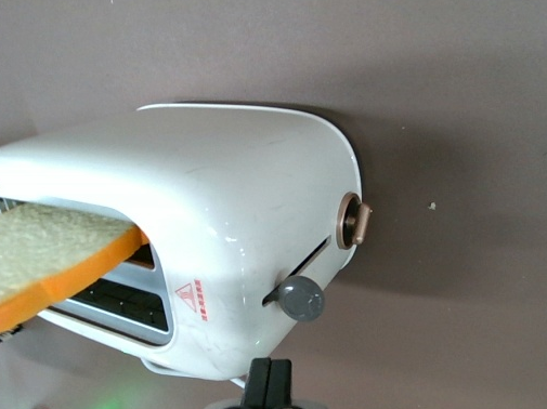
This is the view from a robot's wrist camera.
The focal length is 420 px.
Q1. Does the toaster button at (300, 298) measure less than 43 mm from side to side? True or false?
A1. true

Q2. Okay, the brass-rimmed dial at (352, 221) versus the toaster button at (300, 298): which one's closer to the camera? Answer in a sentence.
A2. The toaster button is nearer.

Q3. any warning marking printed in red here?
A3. Yes, a triangle symbol with text.

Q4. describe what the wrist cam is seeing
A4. A white toaster sits on a plain brownish-grey surface, with a bread slice with an orange crust sticking out of its slot. It has a grey lever knob, a copper-coloured dial and a red warning label. A black gripper tip shows at the bottom edge.

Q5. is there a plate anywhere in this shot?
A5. No, no plate visible.

